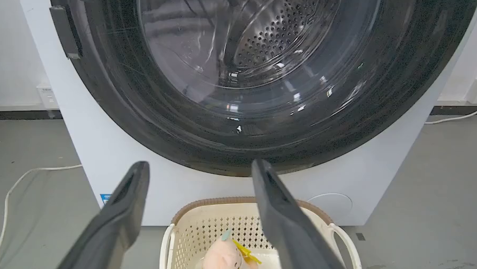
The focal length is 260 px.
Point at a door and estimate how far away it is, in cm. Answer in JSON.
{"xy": [241, 138], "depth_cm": 40.2}
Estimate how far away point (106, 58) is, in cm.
34.4
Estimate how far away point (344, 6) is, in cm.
35.3
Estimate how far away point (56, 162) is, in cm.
87.5
